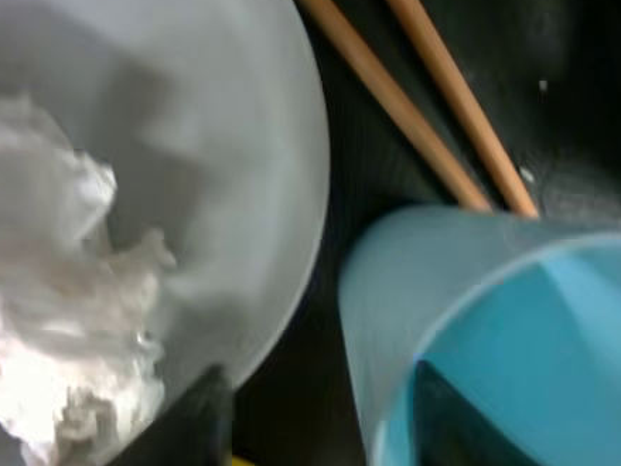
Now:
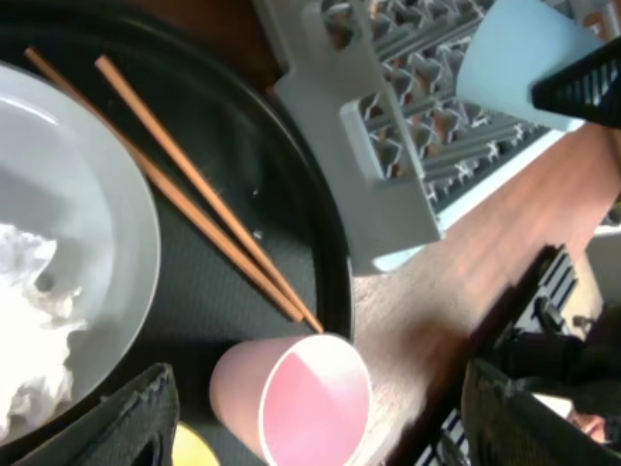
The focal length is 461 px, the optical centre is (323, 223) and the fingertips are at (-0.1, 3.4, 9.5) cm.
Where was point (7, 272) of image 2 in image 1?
[27, 221]
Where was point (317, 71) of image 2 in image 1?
out of view
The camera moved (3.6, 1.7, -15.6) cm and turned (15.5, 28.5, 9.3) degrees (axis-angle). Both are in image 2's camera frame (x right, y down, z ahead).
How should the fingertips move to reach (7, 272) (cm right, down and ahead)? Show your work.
In image 1: (27, 221)
Lens distortion: small
With the camera's turn undone = (27, 221) rotated by (-15.5, -28.5, -9.3) degrees = (-551, 524)
Shift in x = -551 - 7 = -558 px
Pixels from centre = -551 - 323 = -874 px
Depth = (focal length * move right - pixels from centre * move ahead) / shift = (461 * 3.6 - (-874) * (-15.6)) / (-558) = (1659.6 - 13634.4) / (-558) = -11974.8 / (-558) = 21.5 cm
Right of the camera ~ -14.9 cm
Down from the camera ~ 2.3 cm
Offset = (right, down, depth) - fingertips = (-14.9, 2.3, 21.5) - (-0.1, 3.4, 9.5) = (-14.8, -1.1, 12.0) cm
Between the fingers? no
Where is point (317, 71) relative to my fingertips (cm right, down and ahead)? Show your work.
In image 1: out of view, so can't triangulate
Depth ~ 32.4 cm
Right of the camera = (x - centre x) * depth / focal length = (317 - 323) * 32.4 / 461 = -0.4 cm
Down from the camera = (y - centre y) * depth / focal length = (71 - 223) * 32.4 / 461 = -10.7 cm
Offset = (right, down, depth) - fingertips = (-0.4, -10.7, 32.4) - (-0.1, 3.4, 9.5) = (-0.3, -14.1, 22.9) cm
Between the fingers? no
